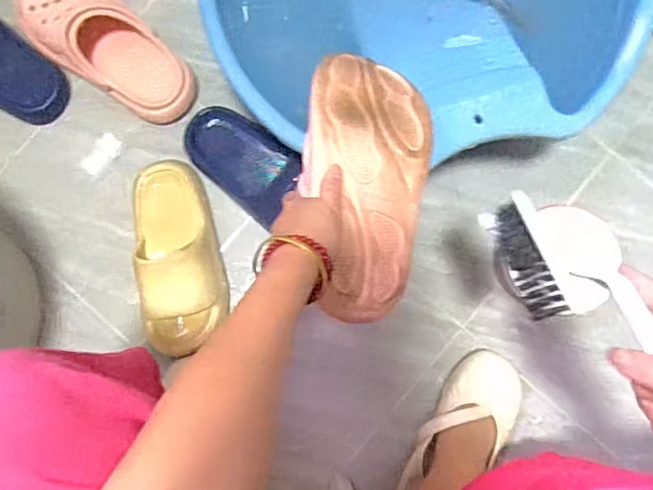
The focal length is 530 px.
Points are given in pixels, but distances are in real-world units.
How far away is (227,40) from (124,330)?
406mm

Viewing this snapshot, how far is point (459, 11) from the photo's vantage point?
0.64 metres

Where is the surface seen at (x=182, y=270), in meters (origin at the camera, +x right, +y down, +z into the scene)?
(-0.178, 0.032, 0.636)

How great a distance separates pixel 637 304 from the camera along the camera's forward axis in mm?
399

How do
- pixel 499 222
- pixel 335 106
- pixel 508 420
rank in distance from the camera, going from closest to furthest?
pixel 499 222, pixel 335 106, pixel 508 420

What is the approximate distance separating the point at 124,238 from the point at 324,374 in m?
0.34

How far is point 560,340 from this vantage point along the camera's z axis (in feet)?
2.38

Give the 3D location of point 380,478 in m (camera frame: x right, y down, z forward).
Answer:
(0.066, 0.300, 0.691)

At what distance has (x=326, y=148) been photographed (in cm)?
49.1

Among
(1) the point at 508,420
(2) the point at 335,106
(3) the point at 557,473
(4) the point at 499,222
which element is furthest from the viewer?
(1) the point at 508,420

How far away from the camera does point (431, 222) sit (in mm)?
727

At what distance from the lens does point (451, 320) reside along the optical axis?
73.1 centimetres

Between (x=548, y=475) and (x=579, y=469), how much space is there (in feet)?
0.10

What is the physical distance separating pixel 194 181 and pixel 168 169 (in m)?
0.04

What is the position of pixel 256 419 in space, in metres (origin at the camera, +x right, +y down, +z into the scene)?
(-0.041, 0.099, 0.297)

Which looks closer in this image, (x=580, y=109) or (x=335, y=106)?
(x=335, y=106)

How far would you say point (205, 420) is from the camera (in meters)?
0.27

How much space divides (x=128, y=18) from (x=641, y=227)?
0.74m

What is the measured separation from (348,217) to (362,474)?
1.249 ft

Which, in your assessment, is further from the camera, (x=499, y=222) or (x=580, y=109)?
(x=580, y=109)

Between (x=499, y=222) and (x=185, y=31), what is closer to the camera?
(x=499, y=222)

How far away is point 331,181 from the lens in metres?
0.48

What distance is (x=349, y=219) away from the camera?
1.565 ft
